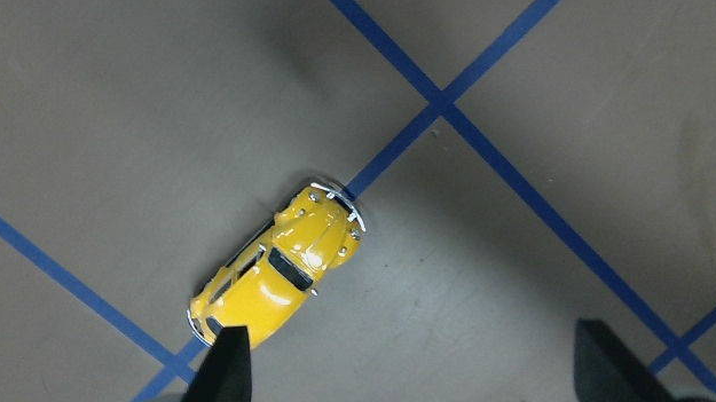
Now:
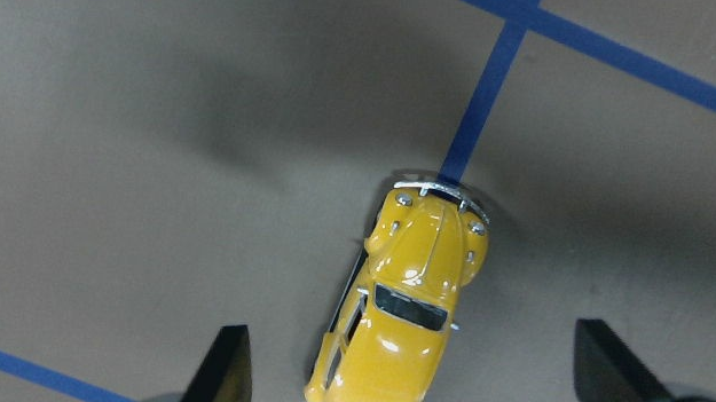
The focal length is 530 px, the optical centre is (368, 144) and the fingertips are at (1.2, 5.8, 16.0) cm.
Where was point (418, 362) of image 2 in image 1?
[280, 308]
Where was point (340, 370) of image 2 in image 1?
[225, 295]
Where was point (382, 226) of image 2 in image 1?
[292, 208]
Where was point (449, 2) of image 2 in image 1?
[397, 76]
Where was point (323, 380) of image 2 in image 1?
[209, 298]
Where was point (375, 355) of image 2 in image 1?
[253, 293]
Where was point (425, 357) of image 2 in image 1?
[286, 307]
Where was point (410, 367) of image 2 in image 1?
[273, 309]
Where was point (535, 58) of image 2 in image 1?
[438, 136]
